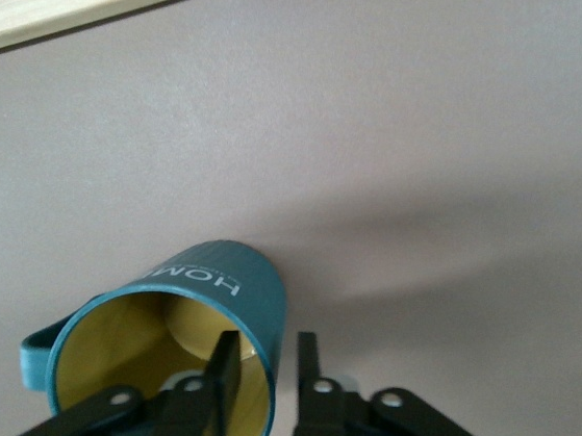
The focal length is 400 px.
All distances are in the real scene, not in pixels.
pixel [32, 110] to pixel [166, 303] dist ... 13.5 cm
pixel [32, 110] distance from lens ... 23.1 cm
camera range to pixel [519, 114] ... 21.3 cm
real distance pixel [46, 181] to pixel [519, 114] ... 26.9 cm
viewer distance to pixel [330, 57] ... 21.5 cm
viewer distance to pixel [144, 86] ... 22.4 cm
